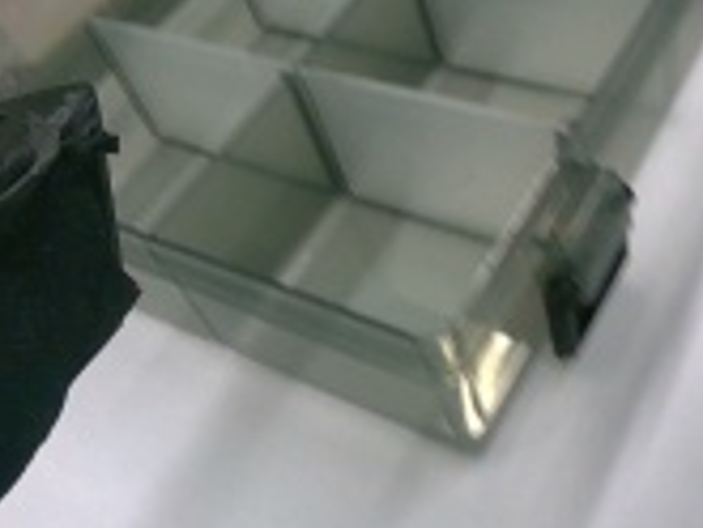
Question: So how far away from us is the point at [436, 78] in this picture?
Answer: 23.9 centimetres

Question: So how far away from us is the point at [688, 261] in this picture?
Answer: 18.6 centimetres

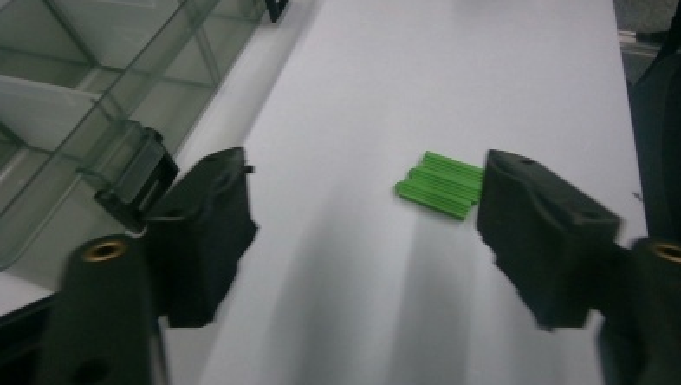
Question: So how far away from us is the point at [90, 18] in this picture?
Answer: 14.8 centimetres

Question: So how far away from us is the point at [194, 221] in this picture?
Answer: 6.6 centimetres

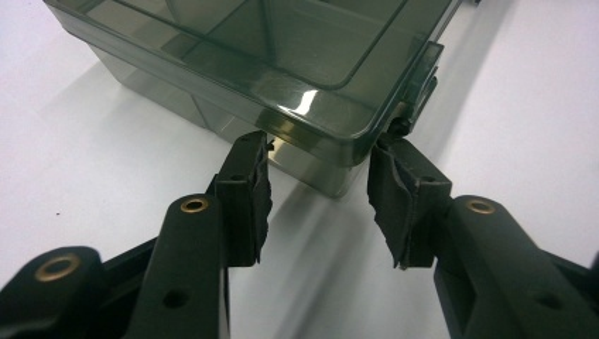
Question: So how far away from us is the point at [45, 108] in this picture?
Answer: 14.8 centimetres

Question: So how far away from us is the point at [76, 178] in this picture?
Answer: 12.8 centimetres

